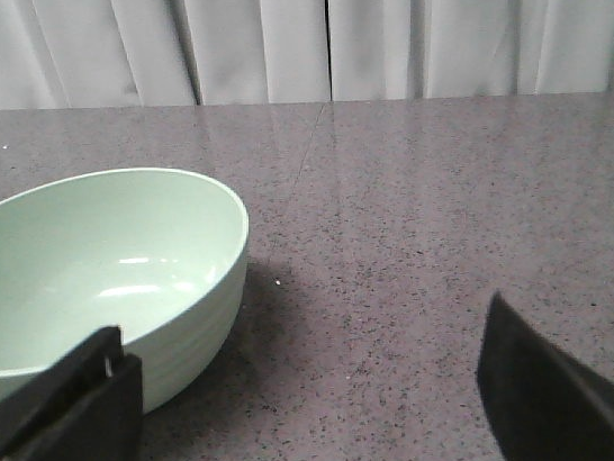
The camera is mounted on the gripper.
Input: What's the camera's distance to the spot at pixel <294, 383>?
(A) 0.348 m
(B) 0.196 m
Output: (A) 0.348 m
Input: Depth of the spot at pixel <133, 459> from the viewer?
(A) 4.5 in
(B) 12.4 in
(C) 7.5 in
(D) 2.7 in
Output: (A) 4.5 in
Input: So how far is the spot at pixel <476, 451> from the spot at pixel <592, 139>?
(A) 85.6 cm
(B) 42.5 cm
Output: (B) 42.5 cm
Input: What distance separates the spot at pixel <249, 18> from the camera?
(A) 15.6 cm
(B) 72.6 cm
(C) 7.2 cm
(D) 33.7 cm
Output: (B) 72.6 cm
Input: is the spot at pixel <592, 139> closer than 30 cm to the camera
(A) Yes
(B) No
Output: (B) No
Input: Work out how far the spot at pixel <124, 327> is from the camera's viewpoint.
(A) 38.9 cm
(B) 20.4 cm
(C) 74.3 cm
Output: (A) 38.9 cm
